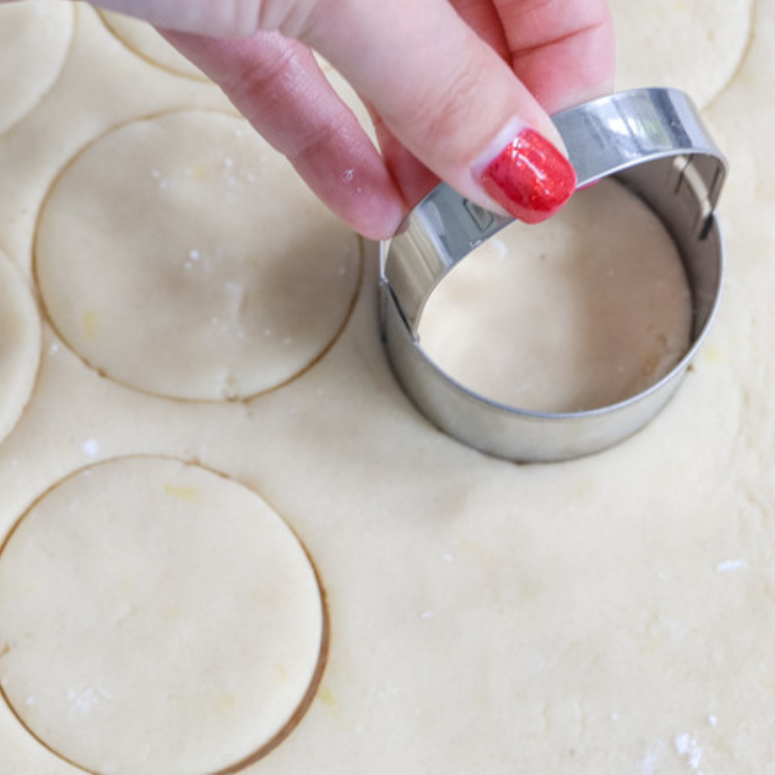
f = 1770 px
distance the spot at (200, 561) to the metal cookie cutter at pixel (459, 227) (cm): 7.2
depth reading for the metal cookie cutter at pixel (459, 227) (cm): 28.4
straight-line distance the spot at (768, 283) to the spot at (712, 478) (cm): 3.8
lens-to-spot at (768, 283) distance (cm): 31.8
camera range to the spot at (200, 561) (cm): 30.1
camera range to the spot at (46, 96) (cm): 32.8
